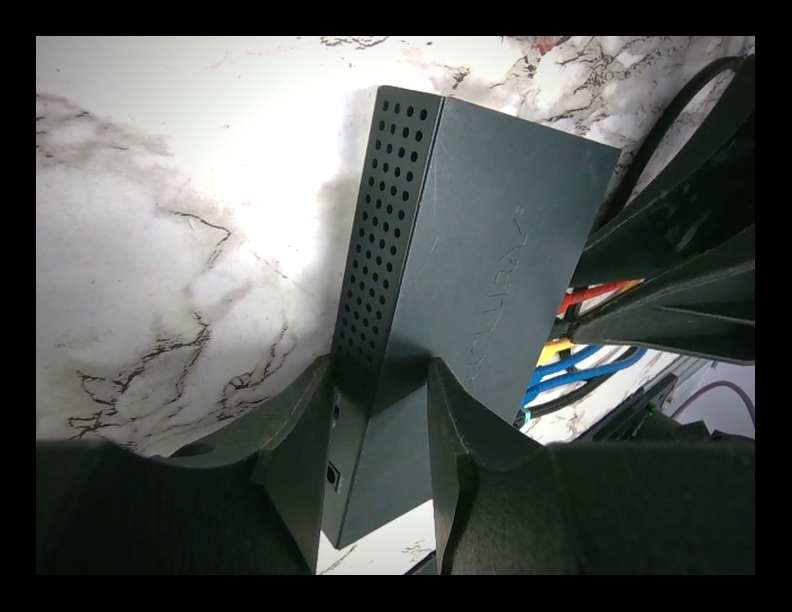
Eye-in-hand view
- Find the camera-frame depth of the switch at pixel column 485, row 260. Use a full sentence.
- The distance between the lens and the switch at pixel column 485, row 260 is 142 mm.
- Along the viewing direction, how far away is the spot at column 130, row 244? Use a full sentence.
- The spot at column 130, row 244 is at a depth of 97 mm.
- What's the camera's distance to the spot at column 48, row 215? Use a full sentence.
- From where the picture was taken, the spot at column 48, row 215 is about 85 mm away.
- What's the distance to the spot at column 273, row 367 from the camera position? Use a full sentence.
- In this image, the depth of the spot at column 273, row 367 is roughly 138 mm.
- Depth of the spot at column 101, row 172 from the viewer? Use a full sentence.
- From the lens, the spot at column 101, row 172 is about 87 mm away.
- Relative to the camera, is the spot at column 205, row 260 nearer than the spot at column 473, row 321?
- yes
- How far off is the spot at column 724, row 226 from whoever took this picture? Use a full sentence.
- Looking through the camera, the spot at column 724, row 226 is about 187 mm away.
